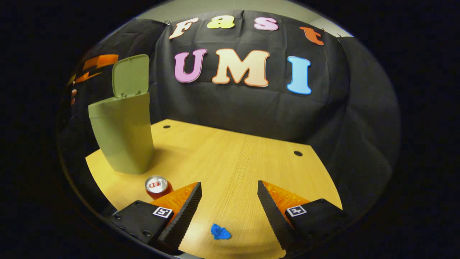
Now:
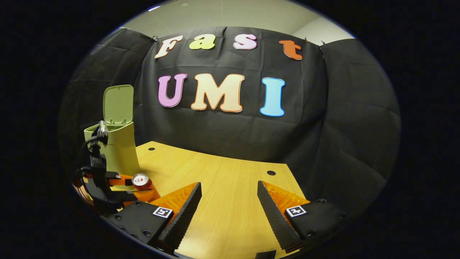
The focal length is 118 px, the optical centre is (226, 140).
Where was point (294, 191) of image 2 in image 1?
[322, 174]
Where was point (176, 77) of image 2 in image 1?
[194, 52]
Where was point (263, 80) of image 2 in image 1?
[289, 58]
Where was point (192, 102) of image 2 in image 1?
[213, 76]
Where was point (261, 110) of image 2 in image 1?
[288, 86]
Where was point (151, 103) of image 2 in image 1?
[167, 80]
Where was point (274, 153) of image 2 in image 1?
[300, 132]
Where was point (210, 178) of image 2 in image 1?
[237, 155]
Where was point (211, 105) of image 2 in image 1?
[234, 79]
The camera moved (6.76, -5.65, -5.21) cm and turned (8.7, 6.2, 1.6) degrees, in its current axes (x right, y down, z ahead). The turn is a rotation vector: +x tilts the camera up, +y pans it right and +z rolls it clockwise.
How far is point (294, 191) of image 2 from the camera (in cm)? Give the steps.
Same point in image 1: (322, 174)
Lens distortion: too large to triangulate
Estimated depth ≈ 43.8 cm
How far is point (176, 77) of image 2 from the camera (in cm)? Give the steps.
Same point in image 1: (194, 52)
Lens distortion: too large to triangulate
Estimated depth ≈ 71.7 cm
